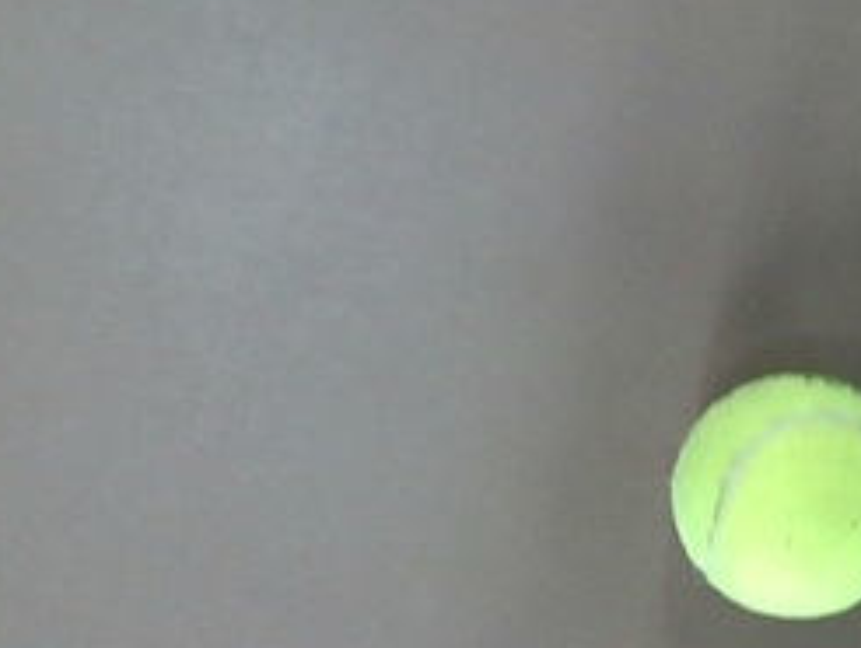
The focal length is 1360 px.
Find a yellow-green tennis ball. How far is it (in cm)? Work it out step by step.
Pixel: (799, 492)
Edges: (798, 376), (798, 618)
Size in the image = 618 − 376 = 242 px
True size ≈ 6.2 cm
Depth = focal length × true size / size in the image = 1360 × 6.2 / 242 = 34.8 cm
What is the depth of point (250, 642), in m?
0.410
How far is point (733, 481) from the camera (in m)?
0.344
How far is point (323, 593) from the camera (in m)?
0.407
